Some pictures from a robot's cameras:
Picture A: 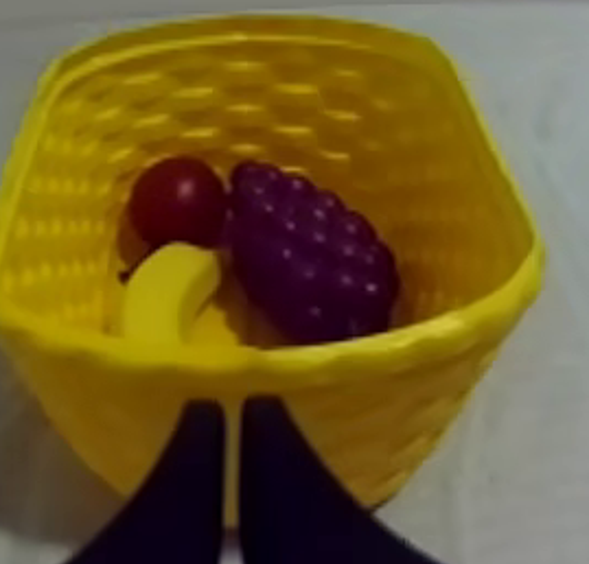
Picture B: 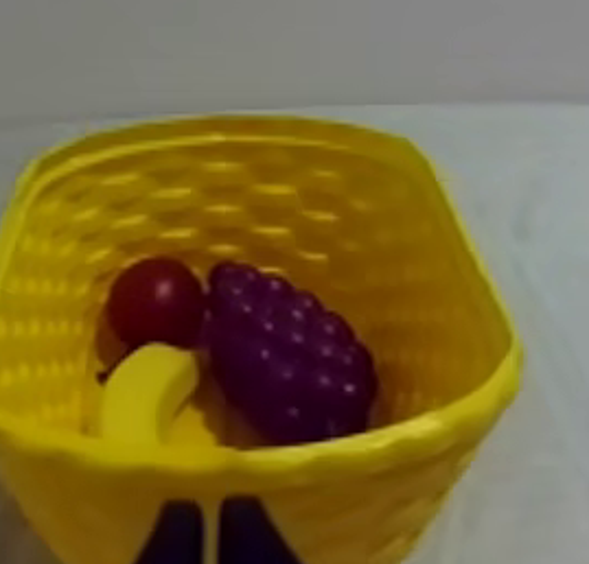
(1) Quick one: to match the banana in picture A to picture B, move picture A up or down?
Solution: down
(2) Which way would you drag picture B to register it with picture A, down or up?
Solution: up
